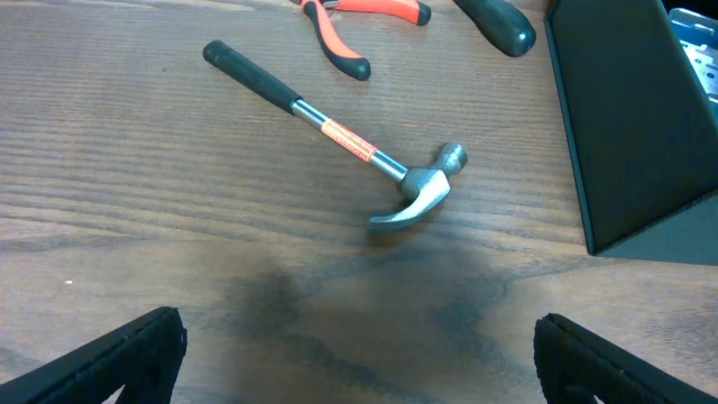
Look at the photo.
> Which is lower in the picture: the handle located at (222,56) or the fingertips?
The fingertips are lower in the picture.
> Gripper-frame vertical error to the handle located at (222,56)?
Roughly 5.4 cm up.
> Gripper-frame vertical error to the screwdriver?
Roughly 7.7 cm up.
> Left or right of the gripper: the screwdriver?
Should be right.
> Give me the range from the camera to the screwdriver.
Roughly 24.2 cm from the viewpoint.
